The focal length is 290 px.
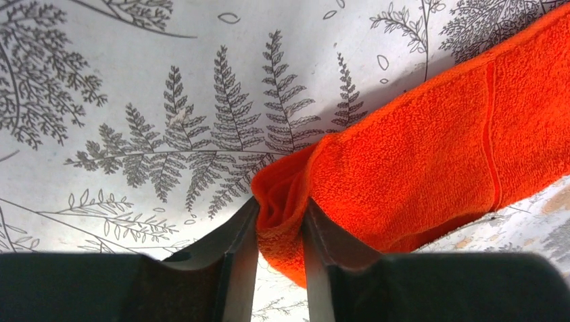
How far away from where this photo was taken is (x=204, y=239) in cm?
8.9

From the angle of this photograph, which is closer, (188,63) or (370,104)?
(188,63)

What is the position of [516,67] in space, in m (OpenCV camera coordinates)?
(0.116, -0.047, 0.144)

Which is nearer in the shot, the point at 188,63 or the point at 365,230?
the point at 188,63

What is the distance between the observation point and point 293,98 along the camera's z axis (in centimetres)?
12.1

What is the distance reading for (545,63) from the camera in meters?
0.147

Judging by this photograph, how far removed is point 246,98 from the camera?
0.115 metres

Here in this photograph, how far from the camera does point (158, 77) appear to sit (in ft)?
0.326

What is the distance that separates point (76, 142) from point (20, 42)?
3.4cm

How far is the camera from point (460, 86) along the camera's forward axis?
141 mm

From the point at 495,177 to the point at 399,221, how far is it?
0.067 metres

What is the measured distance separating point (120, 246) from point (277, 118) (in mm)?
98

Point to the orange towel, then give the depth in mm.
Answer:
(416, 161), 156 mm

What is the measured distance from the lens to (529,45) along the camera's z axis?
13.9 cm

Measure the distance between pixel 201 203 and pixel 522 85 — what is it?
175mm

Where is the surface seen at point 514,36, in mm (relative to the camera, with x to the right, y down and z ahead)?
(109, -59, 137)

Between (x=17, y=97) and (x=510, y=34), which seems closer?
(x=17, y=97)

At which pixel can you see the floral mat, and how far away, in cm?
(153, 100), 10.3 cm

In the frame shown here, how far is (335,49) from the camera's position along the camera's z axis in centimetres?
11.5
